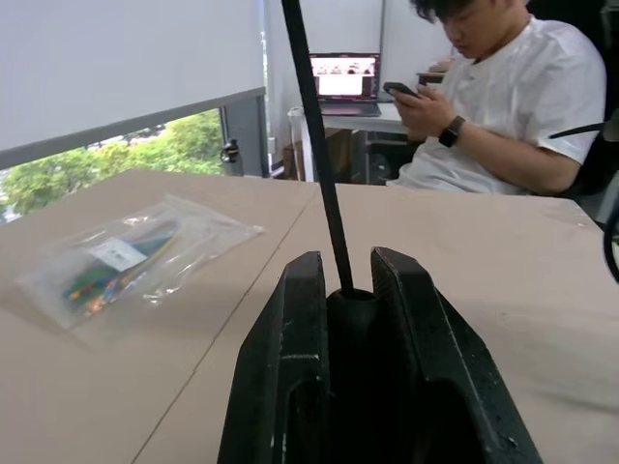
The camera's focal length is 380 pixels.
Query: what depth is the spot at (617, 400) at
In millimeters, please. Answer in JSON.
Result: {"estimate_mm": 247}
Query: Can you tell how far the spot at (193, 202) is from the camera? In millimeters, please. Answer in JSON.
Result: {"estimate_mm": 552}
Query: Give me the depth of the spot at (103, 257). In millimeters, please. Answer in JSON.
Result: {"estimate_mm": 371}
Query: Give me the range from the camera to the spot at (601, 441). In millimeters, please. Answer in JSON.
Result: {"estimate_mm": 224}
Query: Please determine whether the spot at (370, 324) is closer to the camera than the spot at (146, 248). Answer in JSON.
Result: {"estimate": true}
Query: Checking: how far is the spot at (143, 241) from my camera right now? In millimeters, please. Answer in JSON.
Result: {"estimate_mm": 414}
Query: Let me check the distance from the spot at (601, 441) to the spot at (617, 400). In millimeters, please. Answer in JSON.
Result: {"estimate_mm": 40}
